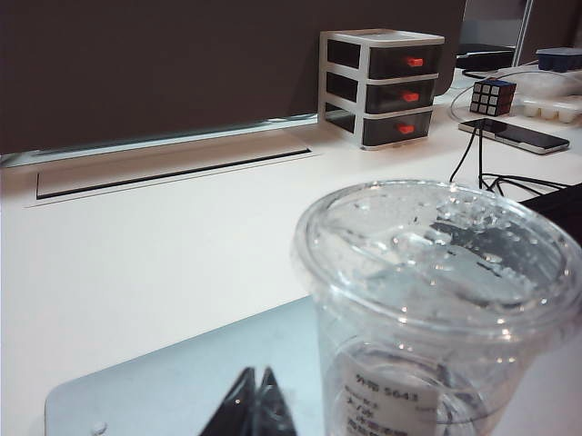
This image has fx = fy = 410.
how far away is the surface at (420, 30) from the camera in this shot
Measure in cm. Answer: The camera is 78.2 cm from the surface at (420, 30).
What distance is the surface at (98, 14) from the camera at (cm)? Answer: Maybe 54.2 cm.
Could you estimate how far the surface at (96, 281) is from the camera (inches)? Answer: Looks like 13.9 in.
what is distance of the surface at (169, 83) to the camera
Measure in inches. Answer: Roughly 24.5 in from the viewpoint.
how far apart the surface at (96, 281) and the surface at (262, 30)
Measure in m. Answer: It's about 0.468 m.
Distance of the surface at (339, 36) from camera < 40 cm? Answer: no
